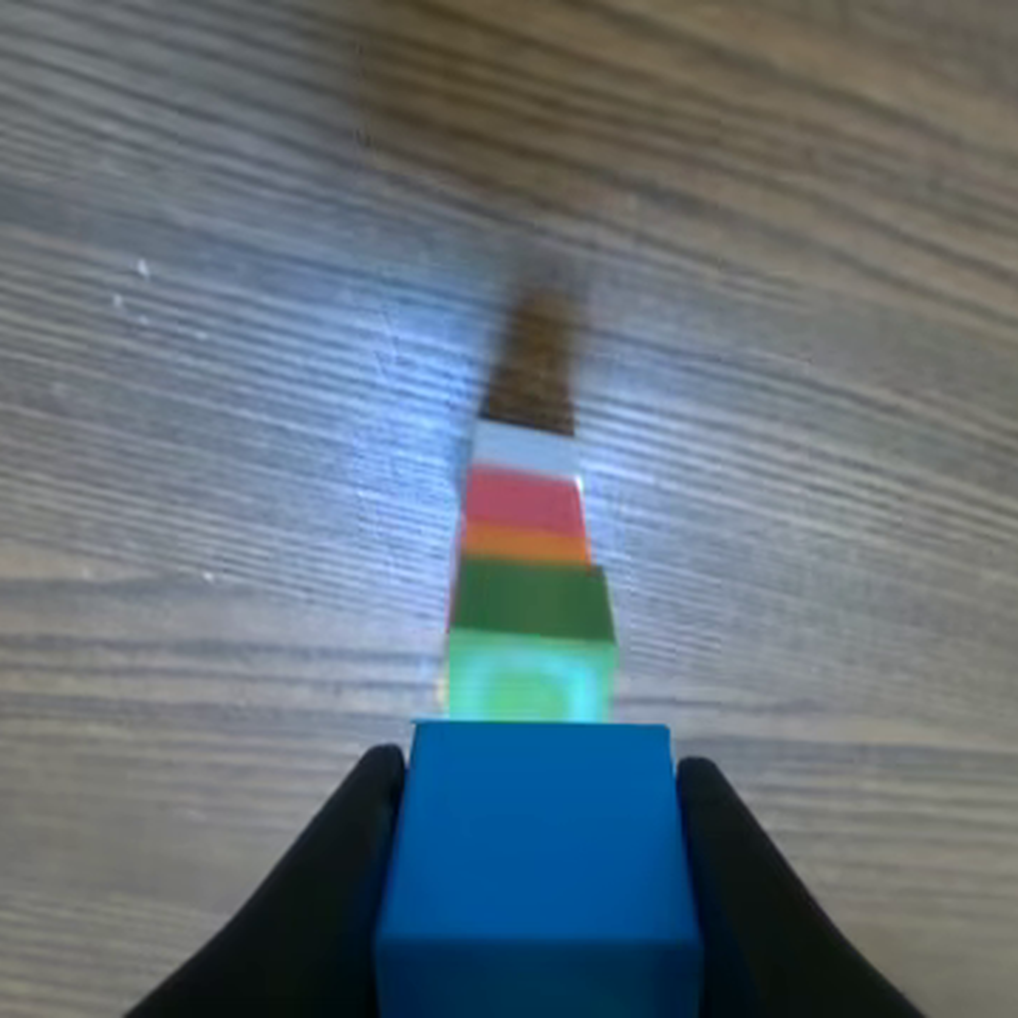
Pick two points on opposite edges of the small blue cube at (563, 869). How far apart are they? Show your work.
Real span ~ 2.4 cm
Edges: (391, 869), (685, 869)
Apparent span = 685 - 391 = 294 px
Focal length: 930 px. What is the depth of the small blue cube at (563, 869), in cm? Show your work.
Distance = focal length * real span / apparent span = 930 * 2.4 / 294 = 7.6 cm
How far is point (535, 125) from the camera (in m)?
0.204
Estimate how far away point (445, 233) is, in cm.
21.2
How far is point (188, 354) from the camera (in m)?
0.222
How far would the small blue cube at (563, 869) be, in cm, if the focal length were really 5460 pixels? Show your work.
Distance = focal length * real span / apparent span = 5460 * 2.4 / 294 = 44.6 cm
